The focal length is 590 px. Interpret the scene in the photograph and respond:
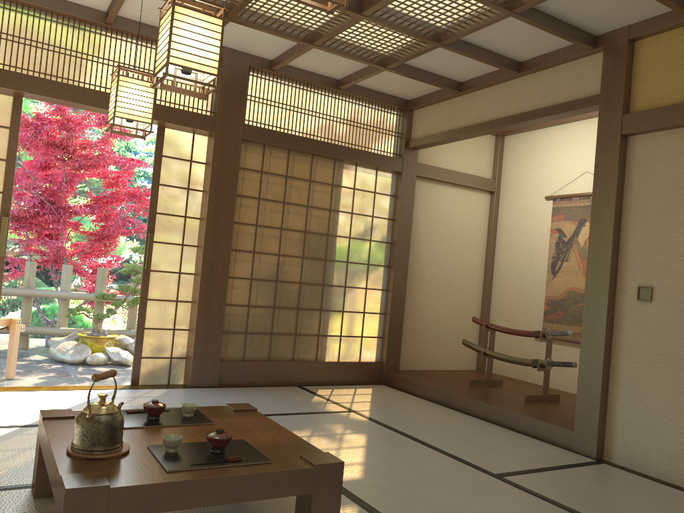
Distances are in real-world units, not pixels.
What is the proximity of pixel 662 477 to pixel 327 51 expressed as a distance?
12.8 feet

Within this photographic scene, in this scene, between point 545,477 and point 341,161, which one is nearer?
point 545,477

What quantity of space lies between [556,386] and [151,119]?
4.68 meters

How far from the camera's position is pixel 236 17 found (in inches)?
174

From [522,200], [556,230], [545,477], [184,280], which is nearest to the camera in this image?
[545,477]

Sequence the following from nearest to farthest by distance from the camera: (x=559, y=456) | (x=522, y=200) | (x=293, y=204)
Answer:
1. (x=559, y=456)
2. (x=293, y=204)
3. (x=522, y=200)

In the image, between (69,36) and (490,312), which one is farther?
(490,312)

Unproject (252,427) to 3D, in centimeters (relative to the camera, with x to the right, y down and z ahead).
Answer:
(-41, 79, 273)

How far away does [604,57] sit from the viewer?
425 cm

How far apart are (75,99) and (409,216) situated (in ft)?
11.0

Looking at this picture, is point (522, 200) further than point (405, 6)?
Yes

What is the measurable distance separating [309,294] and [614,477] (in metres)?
3.10

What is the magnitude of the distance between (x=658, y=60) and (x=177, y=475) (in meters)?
3.91

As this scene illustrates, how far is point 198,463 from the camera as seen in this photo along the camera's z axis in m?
2.13

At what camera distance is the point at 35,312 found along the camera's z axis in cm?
1019

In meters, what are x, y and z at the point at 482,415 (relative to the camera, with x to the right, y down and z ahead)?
(1.17, 1.33, 4.95)

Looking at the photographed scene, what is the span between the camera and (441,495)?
3037mm

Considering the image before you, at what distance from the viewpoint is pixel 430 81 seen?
5376 mm

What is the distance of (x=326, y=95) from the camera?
5846mm

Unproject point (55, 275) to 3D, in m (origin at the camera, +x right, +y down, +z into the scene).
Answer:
(-3.90, 0.26, 8.05)

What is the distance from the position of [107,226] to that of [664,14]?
7.07 m

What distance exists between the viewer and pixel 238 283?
541cm

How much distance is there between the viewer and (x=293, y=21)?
4458 mm
